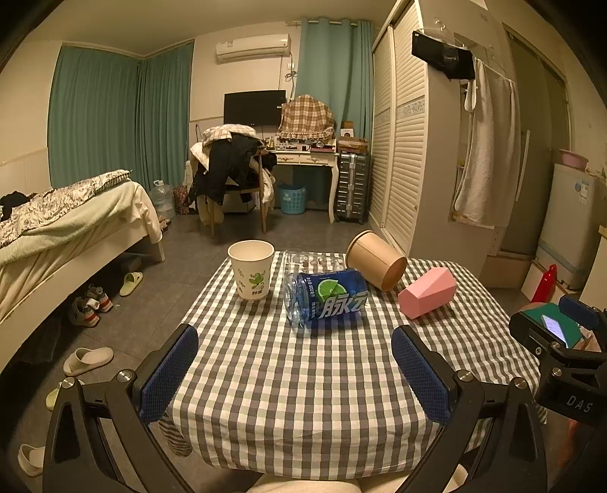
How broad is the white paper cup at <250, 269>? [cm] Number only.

5.8

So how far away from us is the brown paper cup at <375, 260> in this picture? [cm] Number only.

37.2

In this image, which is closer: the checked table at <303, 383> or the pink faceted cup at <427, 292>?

checked table

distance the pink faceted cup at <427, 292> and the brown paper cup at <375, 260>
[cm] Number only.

10.4

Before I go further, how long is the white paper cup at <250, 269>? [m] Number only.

0.098

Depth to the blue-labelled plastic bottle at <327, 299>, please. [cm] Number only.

29.8

